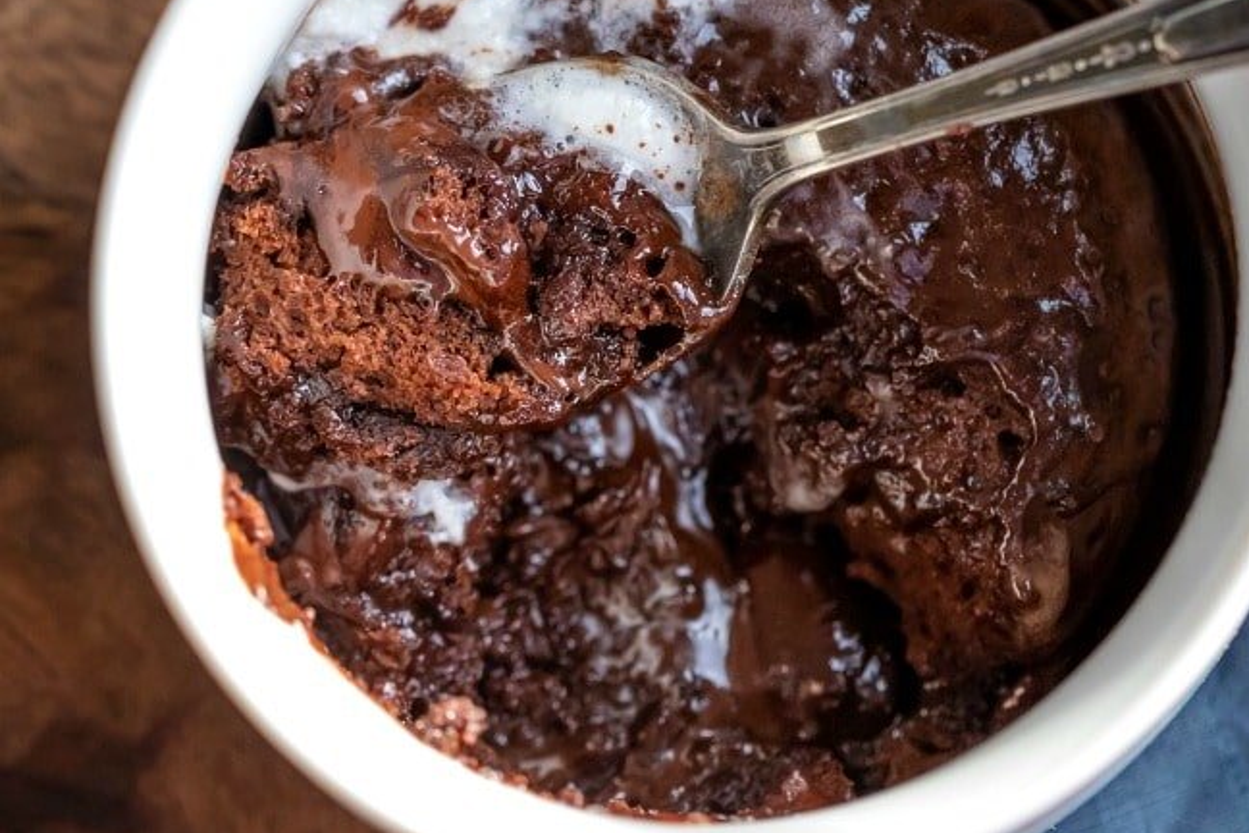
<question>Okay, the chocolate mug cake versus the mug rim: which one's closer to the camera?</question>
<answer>The mug rim.</answer>
